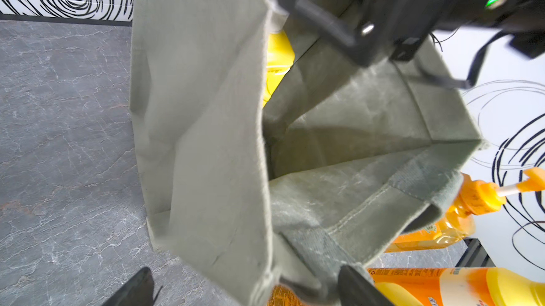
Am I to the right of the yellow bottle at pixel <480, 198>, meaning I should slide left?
No.
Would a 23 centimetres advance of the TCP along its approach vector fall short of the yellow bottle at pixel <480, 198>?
No.
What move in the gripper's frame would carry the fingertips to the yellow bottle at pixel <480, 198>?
Right: 26.8 centimetres, down: 6.2 centimetres, forward: 12.9 centimetres.
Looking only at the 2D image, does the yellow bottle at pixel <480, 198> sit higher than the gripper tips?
Yes.
